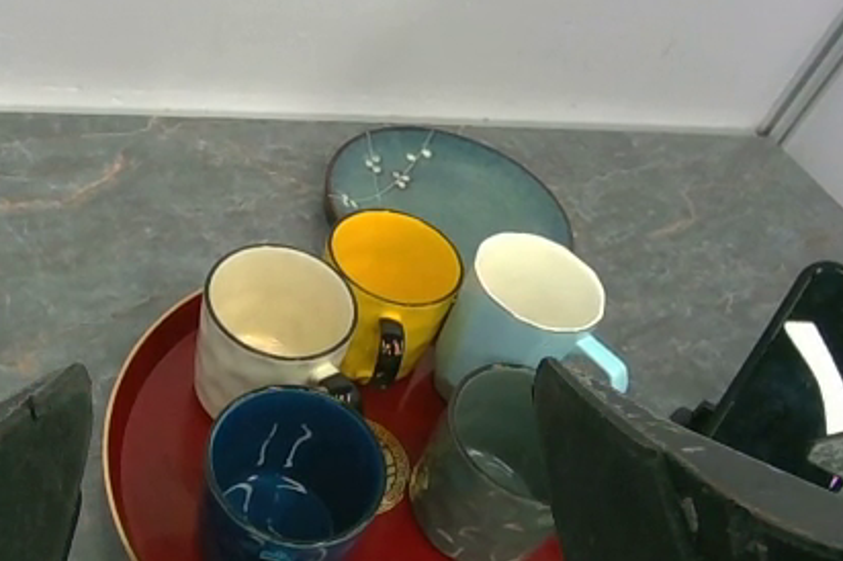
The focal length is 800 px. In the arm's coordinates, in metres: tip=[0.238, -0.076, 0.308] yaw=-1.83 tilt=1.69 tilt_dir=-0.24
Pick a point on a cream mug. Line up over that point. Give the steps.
Cream mug: at (279, 314)
Spot straight below the gripper: below the image
Error right in the image: about 0.027 m
Error up in the image: about 0.242 m
Image right, in the arm's axes = (cos(yaw), sin(yaw)) = (cos(-1.83), sin(-1.83)) = (-0.256, -0.967)
Image up, in the arm's axes = (-sin(yaw), cos(yaw)) = (0.967, -0.256)
Move = error right * image right + error up * image up = 0.027 * (-0.256, -0.967) + 0.242 * (0.967, -0.256) = (0.227, -0.088) m
Goal = tip + move = (0.238, -0.076) + (0.227, -0.088) = (0.465, -0.164) m
Length of the move = sqrt(0.227^2 + (-0.088)^2) = 0.243 m
Already lined up (within 0.02 m)? 0.243 >= 0.02, so no
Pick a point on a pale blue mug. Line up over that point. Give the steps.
Pale blue mug: at (528, 304)
Spot straight below the gripper: below the image
Error right in the image: about 0.170 m
Error up in the image: about 0.241 m
Image right, in the arm's axes = (cos(yaw), sin(yaw)) = (cos(-1.83), sin(-1.83)) = (-0.256, -0.967)
Image up, in the arm's axes = (-sin(yaw), cos(yaw)) = (0.967, -0.256)
Move = error right * image right + error up * image up = 0.170 * (-0.256, -0.967) + 0.241 * (0.967, -0.256) = (0.190, -0.226) m
Goal = tip + move = (0.238, -0.076) + (0.190, -0.226) = (0.428, -0.302) m
Length of the move = sqrt(0.190^2 + (-0.226)^2) = 0.295 m
Already lined up (within 0.02 m)? 0.295 >= 0.02, so no
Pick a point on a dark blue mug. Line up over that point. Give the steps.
Dark blue mug: at (293, 461)
Spot straight below the gripper: below the image
Error right in the image: about 0.042 m
Error up in the image: about 0.157 m
Image right, in the arm's axes = (cos(yaw), sin(yaw)) = (cos(-1.83), sin(-1.83)) = (-0.256, -0.967)
Image up, in the arm's axes = (-sin(yaw), cos(yaw)) = (0.967, -0.256)
Move = error right * image right + error up * image up = 0.042 * (-0.256, -0.967) + 0.157 * (0.967, -0.256) = (0.141, -0.081) m
Goal = tip + move = (0.238, -0.076) + (0.141, -0.081) = (0.379, -0.157) m
Length of the move = sqrt(0.141^2 + (-0.081)^2) = 0.163 m
Already lined up (within 0.02 m)? 0.163 >= 0.02, so no
